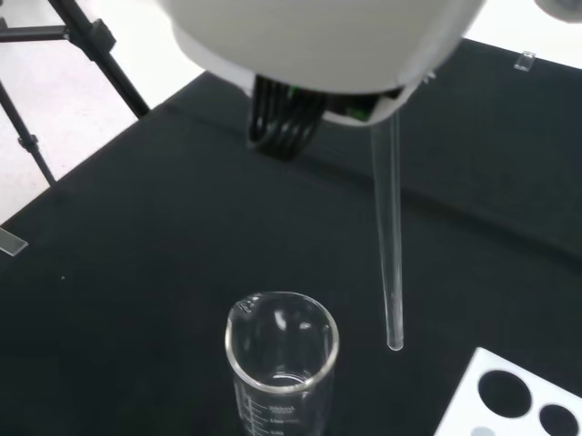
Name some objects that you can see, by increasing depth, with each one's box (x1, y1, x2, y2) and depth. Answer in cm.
- white rack with holes: [435, 349, 582, 436]; 32.4 cm
- glass beaker: [226, 292, 339, 436]; 38.2 cm
- black tripod: [0, 0, 149, 185]; 64.1 cm

